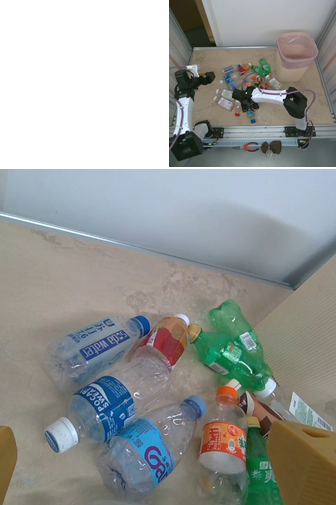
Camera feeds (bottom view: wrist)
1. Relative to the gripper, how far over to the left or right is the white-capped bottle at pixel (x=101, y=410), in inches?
left 1.5 in
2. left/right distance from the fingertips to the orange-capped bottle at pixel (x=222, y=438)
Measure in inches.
right 4.2 in
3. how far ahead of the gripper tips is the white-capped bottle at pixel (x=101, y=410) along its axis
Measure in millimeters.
145 mm
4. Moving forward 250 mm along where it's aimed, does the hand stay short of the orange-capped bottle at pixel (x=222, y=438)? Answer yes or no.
no
